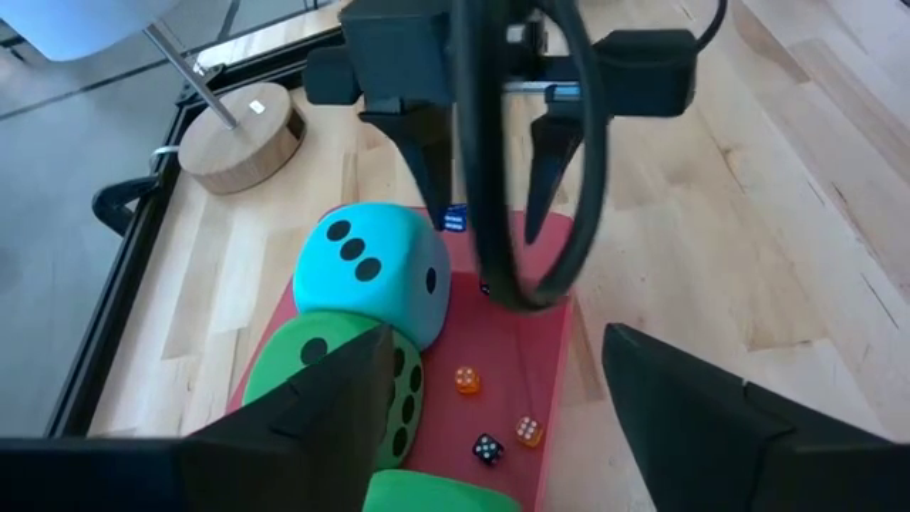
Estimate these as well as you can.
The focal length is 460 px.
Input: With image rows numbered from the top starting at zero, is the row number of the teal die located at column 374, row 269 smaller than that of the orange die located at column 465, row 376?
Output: yes
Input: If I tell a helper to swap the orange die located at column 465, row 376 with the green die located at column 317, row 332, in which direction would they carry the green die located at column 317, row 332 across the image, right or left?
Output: right
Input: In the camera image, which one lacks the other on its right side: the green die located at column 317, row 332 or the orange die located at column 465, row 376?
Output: the orange die
